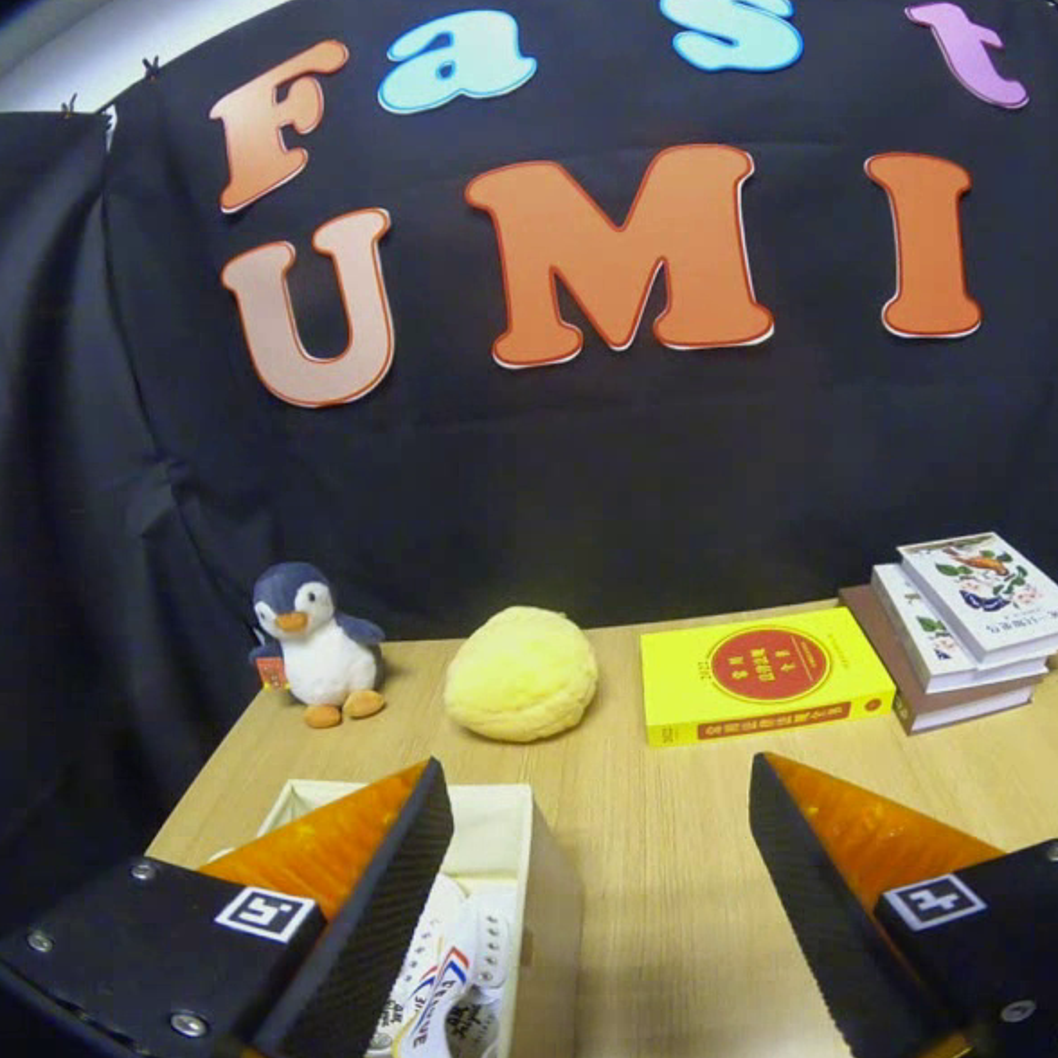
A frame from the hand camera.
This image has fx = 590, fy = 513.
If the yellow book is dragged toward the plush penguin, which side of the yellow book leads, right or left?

left

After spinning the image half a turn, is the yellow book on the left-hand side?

yes

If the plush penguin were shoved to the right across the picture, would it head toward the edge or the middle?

the middle

